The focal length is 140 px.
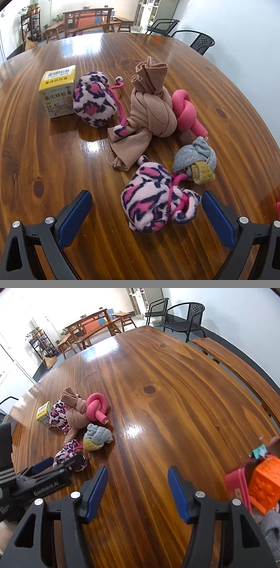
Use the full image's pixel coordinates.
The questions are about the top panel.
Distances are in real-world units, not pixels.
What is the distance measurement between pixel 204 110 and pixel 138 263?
256 millimetres

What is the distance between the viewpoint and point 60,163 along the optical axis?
139 millimetres

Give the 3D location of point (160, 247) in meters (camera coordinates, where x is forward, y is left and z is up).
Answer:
(0.107, -0.020, -0.108)

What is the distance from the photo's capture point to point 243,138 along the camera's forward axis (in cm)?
21.9

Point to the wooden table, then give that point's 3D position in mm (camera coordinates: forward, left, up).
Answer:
[33, 151], at (138, 138, -11)

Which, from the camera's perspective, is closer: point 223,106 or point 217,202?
point 217,202

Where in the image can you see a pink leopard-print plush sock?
(157, 200)

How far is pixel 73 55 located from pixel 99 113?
26.7 centimetres

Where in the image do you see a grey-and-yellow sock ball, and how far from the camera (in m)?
(196,164), 0.129 m

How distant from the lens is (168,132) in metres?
0.155

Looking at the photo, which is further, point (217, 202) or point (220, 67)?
point (220, 67)

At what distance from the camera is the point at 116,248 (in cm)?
10.1

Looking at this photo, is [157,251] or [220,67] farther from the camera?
[220,67]

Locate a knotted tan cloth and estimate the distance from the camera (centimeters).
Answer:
(151, 113), 14.1 centimeters

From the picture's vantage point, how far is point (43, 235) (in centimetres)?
4.8

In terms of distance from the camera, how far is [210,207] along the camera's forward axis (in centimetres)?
9.0

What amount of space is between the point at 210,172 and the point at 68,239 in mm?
141

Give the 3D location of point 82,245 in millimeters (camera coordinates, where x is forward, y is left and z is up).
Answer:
(96, 58, -100)

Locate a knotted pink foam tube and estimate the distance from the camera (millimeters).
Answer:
(185, 111), 161 millimeters

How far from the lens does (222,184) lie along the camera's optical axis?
0.157m

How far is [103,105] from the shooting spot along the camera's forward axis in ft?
0.496

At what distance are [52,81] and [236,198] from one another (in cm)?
29.2

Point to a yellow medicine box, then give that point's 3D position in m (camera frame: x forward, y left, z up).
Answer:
(60,93), at (0.143, 0.098, 0.059)
